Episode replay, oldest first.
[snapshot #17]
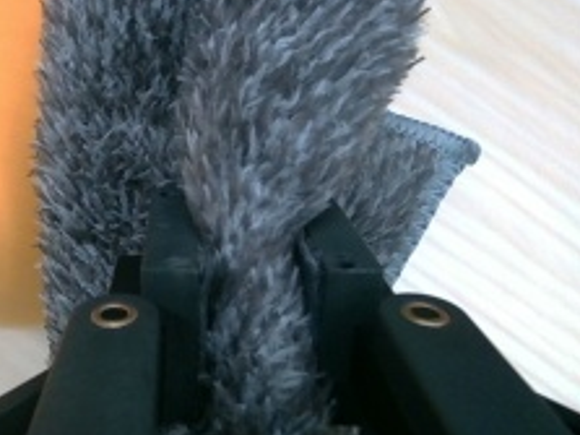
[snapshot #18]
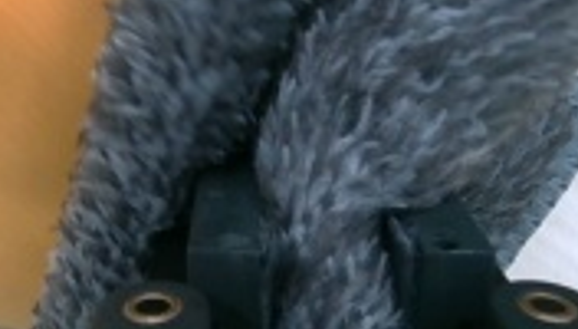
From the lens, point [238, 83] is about three inches away.
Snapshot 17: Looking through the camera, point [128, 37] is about three inches away.
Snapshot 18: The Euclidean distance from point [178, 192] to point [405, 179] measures one inch.
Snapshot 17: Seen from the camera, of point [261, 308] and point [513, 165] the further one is point [513, 165].
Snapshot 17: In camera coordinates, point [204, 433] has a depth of three inches.
